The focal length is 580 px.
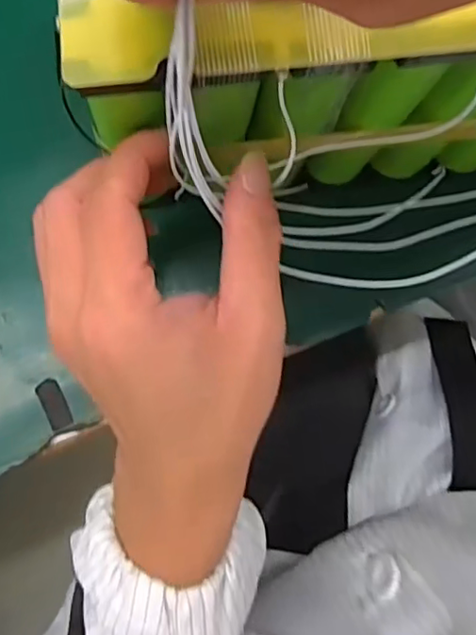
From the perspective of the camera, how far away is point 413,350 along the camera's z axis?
1.584 feet

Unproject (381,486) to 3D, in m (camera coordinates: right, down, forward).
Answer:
(0.090, 0.102, 0.443)

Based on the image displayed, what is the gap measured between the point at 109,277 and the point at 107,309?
10mm

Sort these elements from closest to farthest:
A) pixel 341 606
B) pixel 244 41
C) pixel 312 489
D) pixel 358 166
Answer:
1. pixel 244 41
2. pixel 358 166
3. pixel 341 606
4. pixel 312 489

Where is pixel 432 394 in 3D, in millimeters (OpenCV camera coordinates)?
(134, 45, 463)

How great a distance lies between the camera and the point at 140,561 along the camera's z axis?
246mm

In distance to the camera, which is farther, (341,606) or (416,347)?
(416,347)

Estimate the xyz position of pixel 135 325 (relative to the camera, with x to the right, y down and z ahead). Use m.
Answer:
(-0.033, 0.000, 0.184)

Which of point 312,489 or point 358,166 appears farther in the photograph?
point 312,489

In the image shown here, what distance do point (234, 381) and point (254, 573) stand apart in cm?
10.8

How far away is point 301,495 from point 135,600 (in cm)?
22.6

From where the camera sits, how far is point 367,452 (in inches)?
18.25

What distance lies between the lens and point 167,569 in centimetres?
23.8

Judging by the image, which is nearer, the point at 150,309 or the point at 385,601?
the point at 150,309

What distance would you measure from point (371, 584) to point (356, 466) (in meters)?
0.119

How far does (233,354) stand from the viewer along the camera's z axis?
201 millimetres

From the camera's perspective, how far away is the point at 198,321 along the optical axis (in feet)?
0.651

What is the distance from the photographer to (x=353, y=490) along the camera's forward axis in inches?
17.83

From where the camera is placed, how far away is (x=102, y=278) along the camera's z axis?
0.185 metres

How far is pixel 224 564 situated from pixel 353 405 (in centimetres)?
25.3

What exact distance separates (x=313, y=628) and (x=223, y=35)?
311 mm

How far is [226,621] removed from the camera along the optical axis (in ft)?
0.845

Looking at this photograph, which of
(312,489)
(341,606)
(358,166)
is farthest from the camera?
(312,489)
